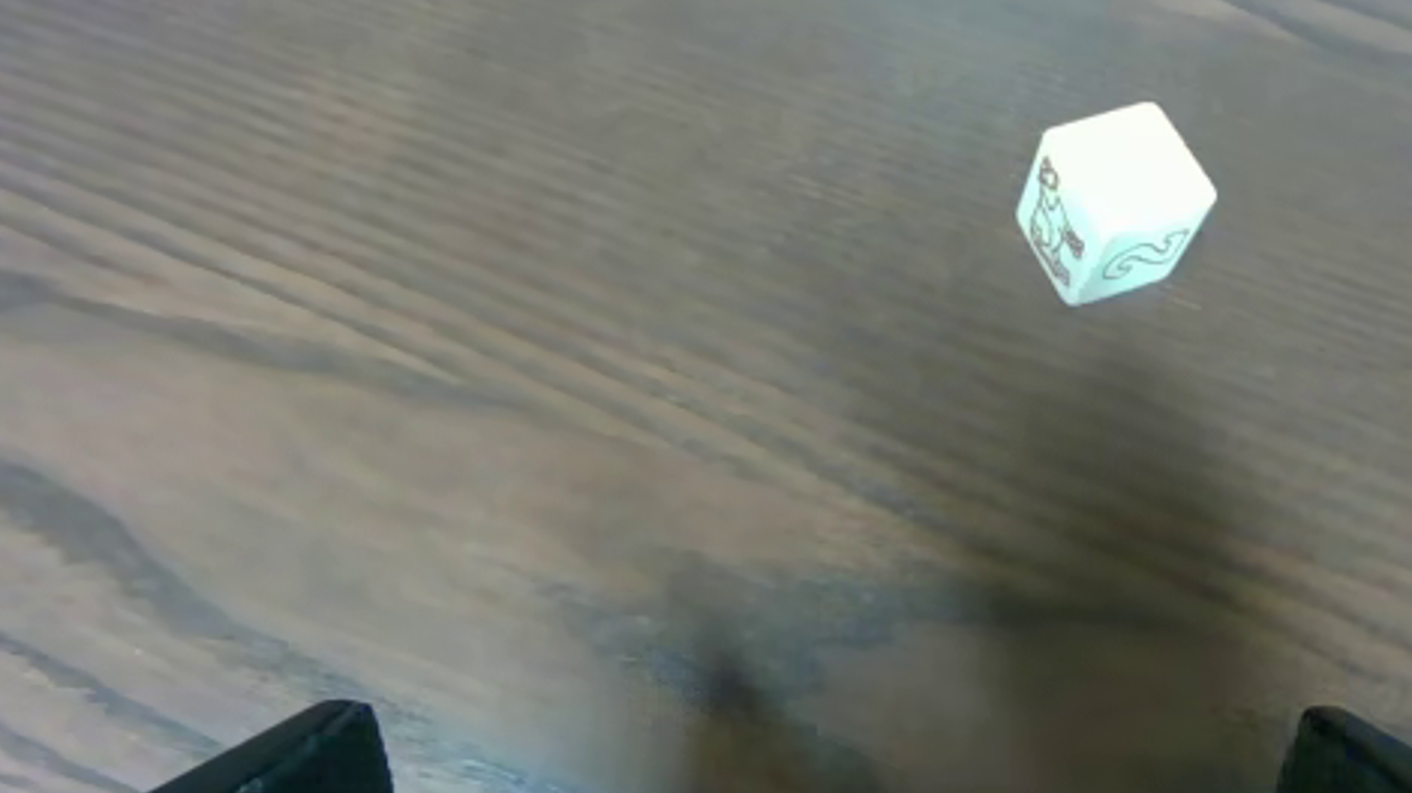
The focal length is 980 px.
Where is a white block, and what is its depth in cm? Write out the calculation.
Location: (1122, 196)
Edges: (1031, 241), (1193, 160)
Span in the image = sqrt((1193 - 1031)**2 + (241 - 160)**2) = 181 px
Physical span ~ 3.9 cm
Depth = focal length * physical span / span in the image = 980 * 3.9 / 181 = 21.1 cm
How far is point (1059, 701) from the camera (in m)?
0.190
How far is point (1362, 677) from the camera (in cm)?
19.5
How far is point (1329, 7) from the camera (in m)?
0.283
